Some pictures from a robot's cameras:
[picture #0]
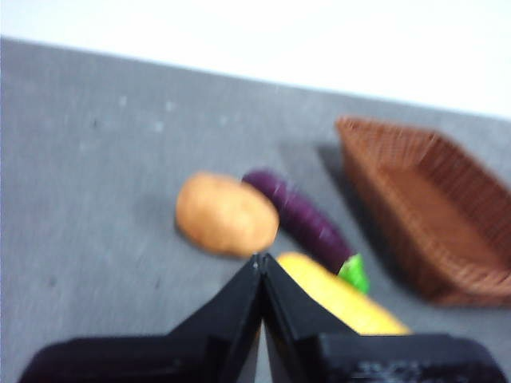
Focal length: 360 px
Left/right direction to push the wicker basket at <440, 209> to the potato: left.
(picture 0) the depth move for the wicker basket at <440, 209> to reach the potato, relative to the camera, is closer
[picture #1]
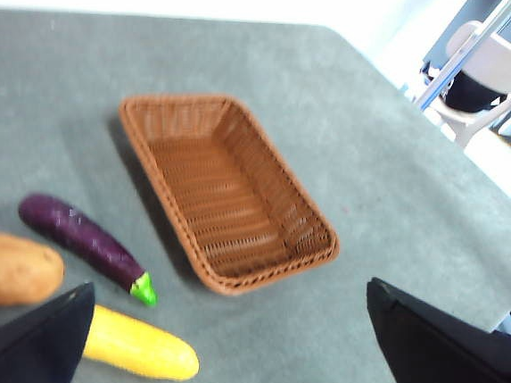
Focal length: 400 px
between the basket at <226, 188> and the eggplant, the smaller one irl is the eggplant.
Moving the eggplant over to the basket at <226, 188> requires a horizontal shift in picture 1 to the right.
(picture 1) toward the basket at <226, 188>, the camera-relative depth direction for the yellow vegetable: farther
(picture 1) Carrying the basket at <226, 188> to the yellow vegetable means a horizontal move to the left in the frame.
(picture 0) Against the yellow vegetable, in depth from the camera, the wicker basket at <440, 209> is farther.
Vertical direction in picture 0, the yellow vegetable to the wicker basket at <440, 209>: up.
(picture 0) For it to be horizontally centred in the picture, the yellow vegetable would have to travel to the left.
